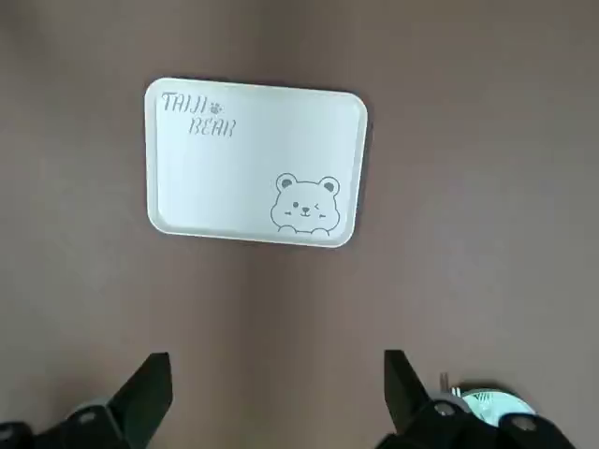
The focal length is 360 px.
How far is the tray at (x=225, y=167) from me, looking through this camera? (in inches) 20.8 inches
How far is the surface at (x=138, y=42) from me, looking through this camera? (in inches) 19.4 inches
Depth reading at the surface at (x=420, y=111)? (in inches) 19.8 inches
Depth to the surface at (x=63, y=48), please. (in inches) 19.6 inches
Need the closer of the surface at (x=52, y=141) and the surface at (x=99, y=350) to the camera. the surface at (x=52, y=141)
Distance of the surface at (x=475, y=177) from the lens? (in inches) 20.6 inches
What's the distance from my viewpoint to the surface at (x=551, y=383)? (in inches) 23.8 inches
